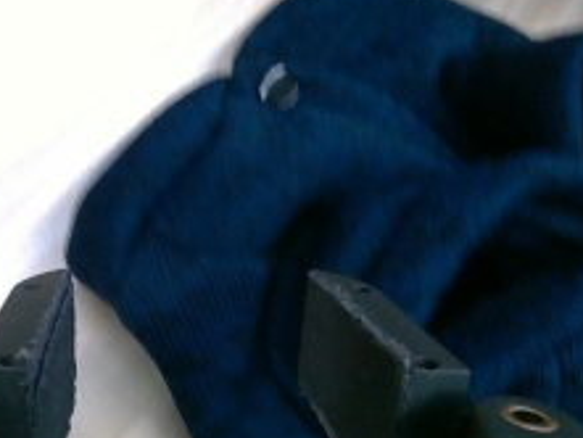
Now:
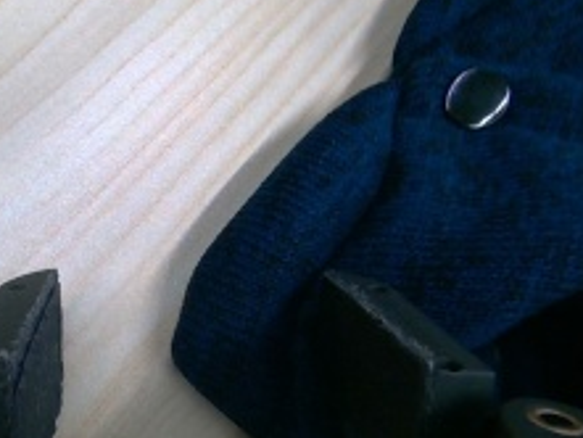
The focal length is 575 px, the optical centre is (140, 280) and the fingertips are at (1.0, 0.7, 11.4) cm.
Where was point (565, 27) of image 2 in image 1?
[338, 45]
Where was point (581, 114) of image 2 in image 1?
[342, 99]
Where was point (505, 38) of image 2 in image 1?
[299, 48]
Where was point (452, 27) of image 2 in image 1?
[269, 42]
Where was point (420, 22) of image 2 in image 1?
[252, 41]
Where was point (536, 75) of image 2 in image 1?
[319, 76]
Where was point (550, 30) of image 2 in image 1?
[328, 47]
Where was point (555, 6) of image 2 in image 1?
[332, 32]
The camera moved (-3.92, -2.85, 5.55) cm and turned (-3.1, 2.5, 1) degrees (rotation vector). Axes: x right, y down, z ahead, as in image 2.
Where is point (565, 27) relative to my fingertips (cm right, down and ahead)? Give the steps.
In image 1: (338, 45)
Lens distortion: small
With the camera's turn undone = (338, 45) rotated by (3.1, -2.5, -1) degrees = (310, 8)
Parallax in x = 310 − 565 = -255 px
Pixels from centre = 310 − 140 = 170 px
Depth = (focal length × move right − pixels from centre × move ahead) / parallax = (575 × (-3.92) − 170 × 5.55) / (-255) = (-2254 − 943.5) / (-255) = -3197.5 / (-255) = 12.5 cm
Right of the camera ≈ 9.4 cm
Down from the camera ≈ -5.6 cm
Offset = (right, down, depth) − fingertips = (9.4, -5.6, 12.5) − (1.0, 0.7, 11.4) = (8.4, -6.3, 1.1) cm
Between the fingers? no
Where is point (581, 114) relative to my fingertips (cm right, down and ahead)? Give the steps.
In image 1: (342, 99)
Lens distortion: small
With the camera's turn undone = (342, 99) rotated by (3.1, -2.5, -1) degrees = (314, 64)
Parallax in x = 314 − 581 = -267 px
Pixels from centre = 314 − 140 = 174 px
Depth = (focal length × move right − pixels from centre × move ahead) / parallax = (575 × (-3.92) − 174 × 5.55) / (-267) = (-2254 − 965.7) / (-267) = -3219.7 / (-267) = 12.1 cm
Right of the camera = (x − centre x) × depth / focal length = (581 − 140) × 12.1 / 575 = 9.3 cm
Down from the camera = (y − centre y) × depth / focal length = (114 − 280) × 12.1 / 575 = -3.5 cm
Offset = (right, down, depth) − fingertips = (9.3, -3.5, 12.1) − (1.0, 0.7, 11.4) = (8.3, -4.2, 0.7) cm
Between the fingers? no
